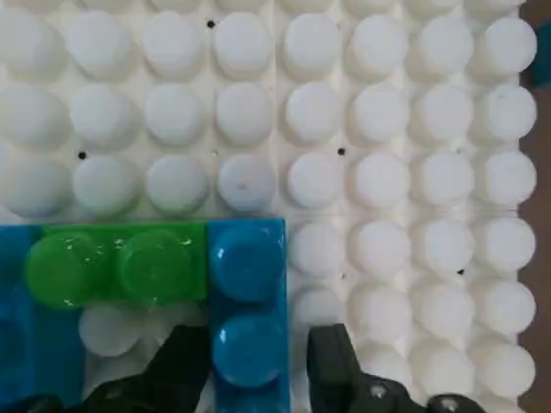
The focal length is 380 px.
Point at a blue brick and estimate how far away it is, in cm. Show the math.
Pixel: (248, 326)
Edge pixels: (212, 338), (288, 335)
Apparent size = sqrt((288 - 212)^2 + (338 - 335)^2) = 76 px
True size ≈ 2.7 cm
Depth = focal length * true size / apparent size = 380 * 2.7 / 76 = 13.5 cm
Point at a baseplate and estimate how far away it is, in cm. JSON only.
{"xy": [389, 132], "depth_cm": 17.5}
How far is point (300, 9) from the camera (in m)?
0.17
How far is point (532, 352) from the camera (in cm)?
22.5
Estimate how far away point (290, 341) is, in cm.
17.5
